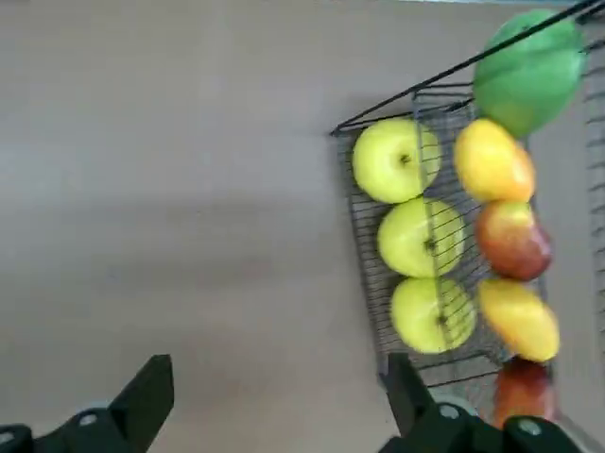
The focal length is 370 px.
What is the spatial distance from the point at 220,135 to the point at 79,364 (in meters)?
0.416

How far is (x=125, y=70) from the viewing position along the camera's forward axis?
1.705ft

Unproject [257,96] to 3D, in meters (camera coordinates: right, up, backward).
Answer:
(-0.067, 0.192, -0.534)

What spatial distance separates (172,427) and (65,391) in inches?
6.85

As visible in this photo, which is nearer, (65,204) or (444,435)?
(444,435)

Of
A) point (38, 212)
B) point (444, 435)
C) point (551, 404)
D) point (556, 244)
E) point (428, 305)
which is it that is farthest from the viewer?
point (556, 244)

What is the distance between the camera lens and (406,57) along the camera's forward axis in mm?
536

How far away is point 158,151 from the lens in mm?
535

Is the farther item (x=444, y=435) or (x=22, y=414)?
(x=22, y=414)

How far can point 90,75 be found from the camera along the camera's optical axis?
1.699ft

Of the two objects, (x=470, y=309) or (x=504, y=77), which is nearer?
(x=504, y=77)

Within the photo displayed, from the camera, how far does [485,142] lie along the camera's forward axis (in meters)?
0.337

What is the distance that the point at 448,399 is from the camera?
0.593m

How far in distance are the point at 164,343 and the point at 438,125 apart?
21.07 inches

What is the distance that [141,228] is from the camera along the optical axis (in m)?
0.546

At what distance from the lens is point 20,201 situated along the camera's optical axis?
532mm

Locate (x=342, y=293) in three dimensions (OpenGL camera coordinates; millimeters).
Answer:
(61, -102, -574)

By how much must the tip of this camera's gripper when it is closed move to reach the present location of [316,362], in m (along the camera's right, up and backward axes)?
(0.028, -0.162, -0.430)

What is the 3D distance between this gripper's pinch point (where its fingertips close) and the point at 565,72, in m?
0.297

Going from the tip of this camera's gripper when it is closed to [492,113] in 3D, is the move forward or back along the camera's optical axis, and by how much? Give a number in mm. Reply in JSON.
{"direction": "forward", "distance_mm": 174}

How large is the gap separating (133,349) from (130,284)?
0.341 feet

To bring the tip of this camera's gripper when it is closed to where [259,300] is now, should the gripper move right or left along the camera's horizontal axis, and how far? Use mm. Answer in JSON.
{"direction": "left", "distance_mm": 60}

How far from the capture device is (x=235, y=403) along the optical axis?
58.6 cm

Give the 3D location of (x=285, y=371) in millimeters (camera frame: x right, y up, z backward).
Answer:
(-30, -230, -584)

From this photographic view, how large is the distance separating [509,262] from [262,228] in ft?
1.087

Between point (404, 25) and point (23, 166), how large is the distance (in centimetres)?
59.1

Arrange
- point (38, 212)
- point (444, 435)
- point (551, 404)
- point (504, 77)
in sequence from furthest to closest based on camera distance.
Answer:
point (38, 212) → point (551, 404) → point (504, 77) → point (444, 435)
